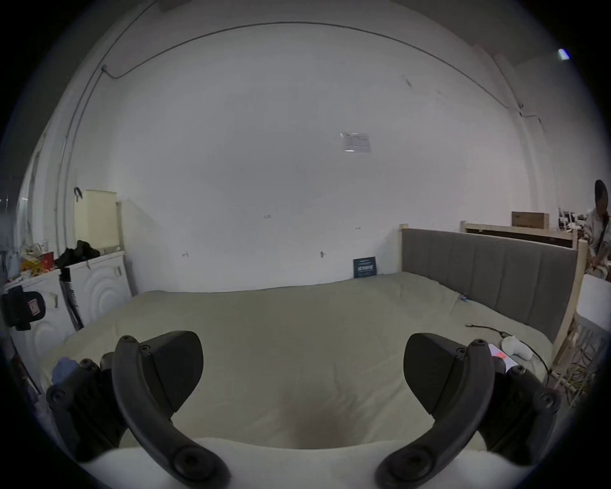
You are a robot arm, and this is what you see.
**Question:** I'd like the distance from the camera to pixel (332, 299). Roughly is fine.
**Answer:** Roughly 897mm.

**Question:** Need to know the nearer one: pixel (401, 266) or pixel (201, 389).
**Answer:** Pixel (201, 389).

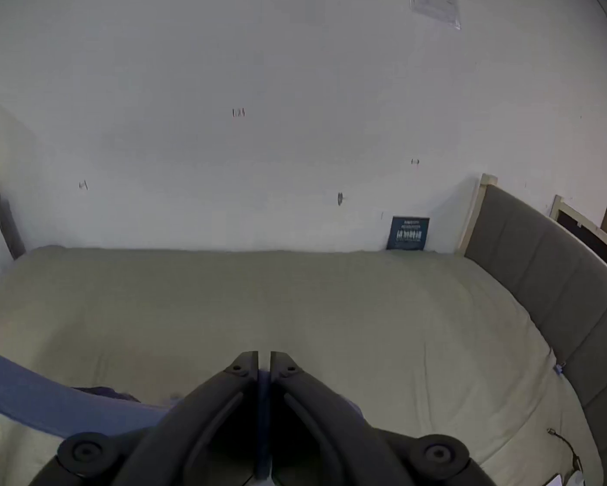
**Question:** I'd like the distance from the camera to pixel (409, 357). Roughly is fine.
**Answer:** Roughly 483mm.

**Question:** Need to know the nearer one: pixel (152, 383) or pixel (459, 98).
**Answer:** Pixel (152, 383).

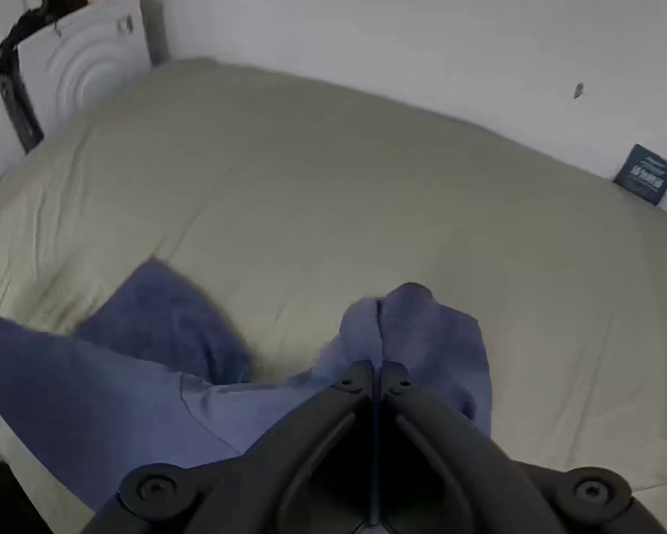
**Question:** I'd like the distance from the camera to pixel (431, 106). Roughly is fine.
**Answer:** Roughly 769mm.

**Question:** Need to know the nearer one: pixel (544, 252) or pixel (374, 7).
**Answer:** Pixel (544, 252).

